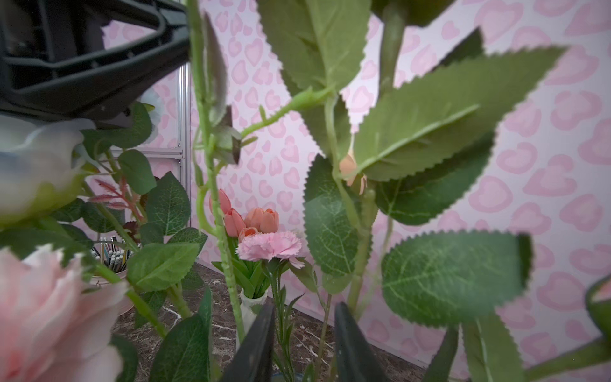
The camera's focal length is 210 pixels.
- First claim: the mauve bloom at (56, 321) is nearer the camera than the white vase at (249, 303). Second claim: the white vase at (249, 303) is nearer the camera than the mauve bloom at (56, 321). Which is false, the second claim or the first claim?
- the second claim
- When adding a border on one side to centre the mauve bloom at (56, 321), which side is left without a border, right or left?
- right
